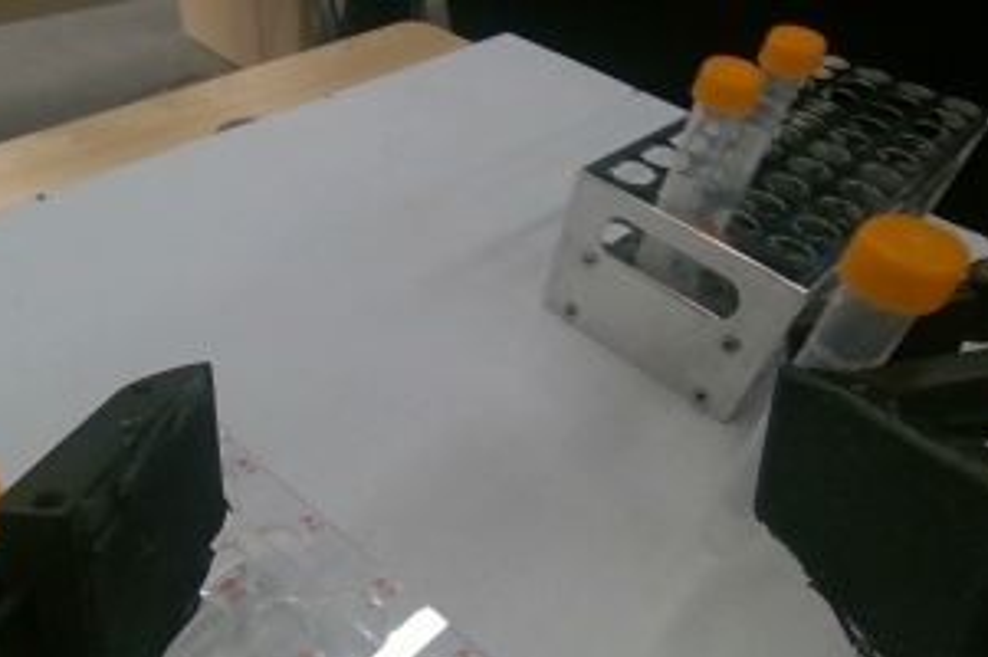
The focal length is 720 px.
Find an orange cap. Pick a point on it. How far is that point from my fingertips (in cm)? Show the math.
Where the fingertips would meet: pixel (480, 407), depth ≈ 11.2 cm
Orange cap: pixel (901, 267), depth ≈ 14.2 cm
Forward = object depth - fingertip depth = 14.2 - 11.2 = 3.0 cm
Right of the fingertips ≈ 8.7 cm
Down from the fingertips ≈ -2.7 cm
Distance = √(forward² + right² + down²) = √(3.0² + 8.7² + (-2.7)²) = 9.6 cm
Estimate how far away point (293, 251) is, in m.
0.360
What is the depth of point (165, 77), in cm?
196.4
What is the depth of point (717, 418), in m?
0.306
